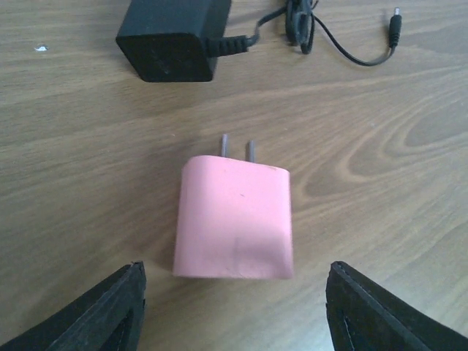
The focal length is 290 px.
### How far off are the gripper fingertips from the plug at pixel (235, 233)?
roughly 1.6 centimetres

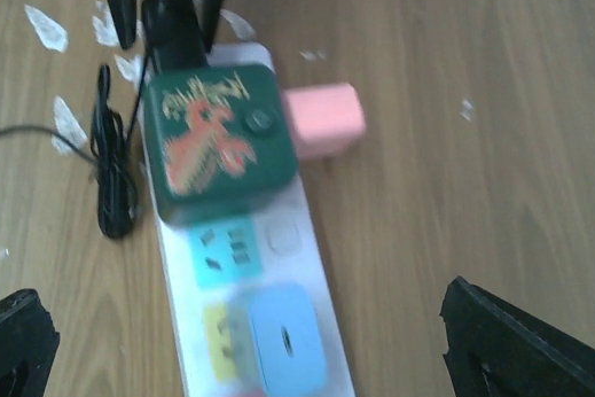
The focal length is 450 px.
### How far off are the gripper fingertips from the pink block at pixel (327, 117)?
roughly 13.1 centimetres

